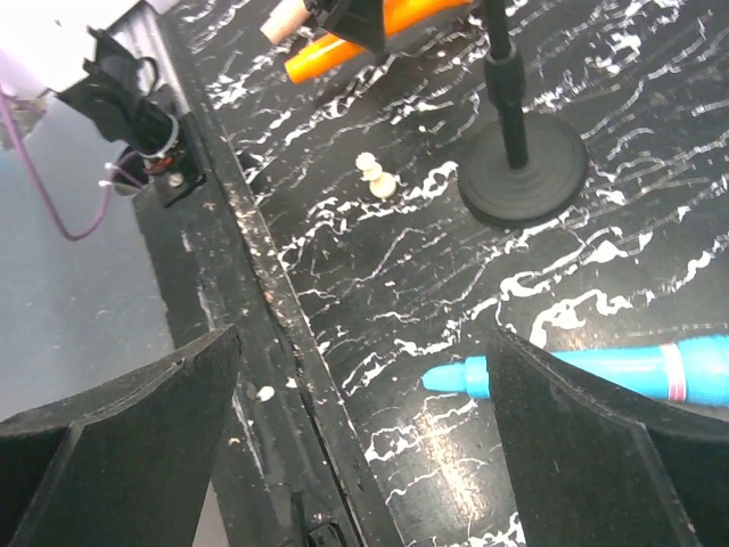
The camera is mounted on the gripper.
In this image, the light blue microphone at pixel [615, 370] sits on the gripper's right.
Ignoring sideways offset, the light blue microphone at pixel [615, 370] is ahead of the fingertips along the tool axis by 64 mm.
